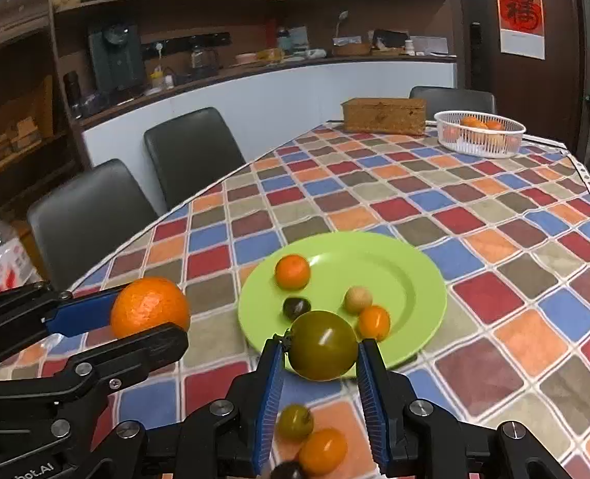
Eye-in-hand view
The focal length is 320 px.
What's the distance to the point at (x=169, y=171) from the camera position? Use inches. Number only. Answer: 41.9
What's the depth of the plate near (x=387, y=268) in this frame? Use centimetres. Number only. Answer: 36.1
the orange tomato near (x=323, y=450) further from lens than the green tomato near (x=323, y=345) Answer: Yes.
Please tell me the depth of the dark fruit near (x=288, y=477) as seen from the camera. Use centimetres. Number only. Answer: 17.0
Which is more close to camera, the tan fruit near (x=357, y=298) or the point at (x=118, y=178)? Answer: tan fruit near (x=357, y=298)
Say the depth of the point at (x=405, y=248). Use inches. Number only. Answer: 14.6
